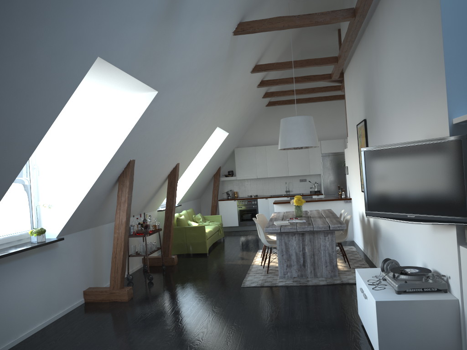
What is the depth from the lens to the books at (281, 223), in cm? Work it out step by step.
Edge pixels: (273, 223), (289, 222)
Actual span across the view ≈ 23.6 cm
Span in the image = √((289 - 273)² + (223 - 222)²) = 16 px
Focal length ≈ 400 px
Depth = focal length × actual span / span in the image = 400 × 23.6 / 16 = 590.0 cm
